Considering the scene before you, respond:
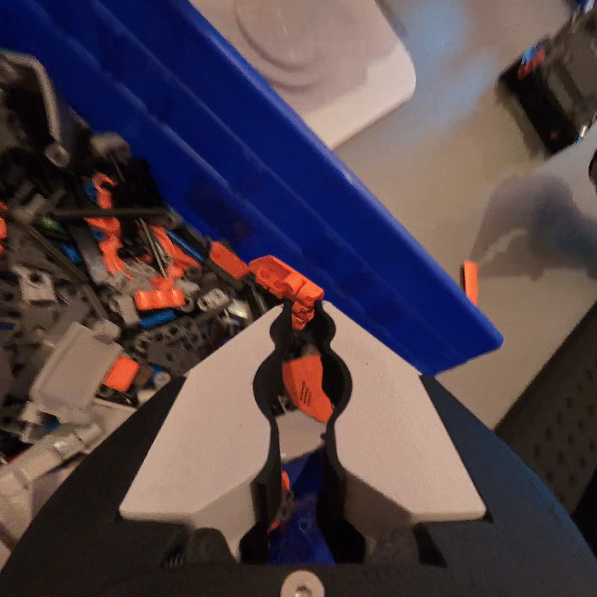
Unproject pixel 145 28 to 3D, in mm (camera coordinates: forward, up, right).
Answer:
(145, 95, -55)

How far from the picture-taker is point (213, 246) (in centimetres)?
20.1

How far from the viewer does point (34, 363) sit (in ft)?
0.507

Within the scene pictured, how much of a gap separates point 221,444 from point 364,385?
1.48 inches

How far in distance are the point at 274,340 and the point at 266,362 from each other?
0.040 ft

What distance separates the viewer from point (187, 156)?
0.180 metres

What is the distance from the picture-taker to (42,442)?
0.478ft

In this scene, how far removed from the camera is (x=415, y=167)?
320 mm

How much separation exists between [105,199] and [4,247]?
49mm

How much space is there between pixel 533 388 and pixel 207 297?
11.66 inches

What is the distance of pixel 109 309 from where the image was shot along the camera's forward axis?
0.585 ft

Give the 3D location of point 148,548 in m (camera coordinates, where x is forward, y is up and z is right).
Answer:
(0.054, -0.040, -0.024)

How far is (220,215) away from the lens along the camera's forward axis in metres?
0.199

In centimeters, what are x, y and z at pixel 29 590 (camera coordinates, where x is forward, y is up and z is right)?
(4.9, -4.3, -3.9)

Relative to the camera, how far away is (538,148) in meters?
0.410

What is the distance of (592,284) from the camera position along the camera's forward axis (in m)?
0.403

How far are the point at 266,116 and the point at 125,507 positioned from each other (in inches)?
5.30
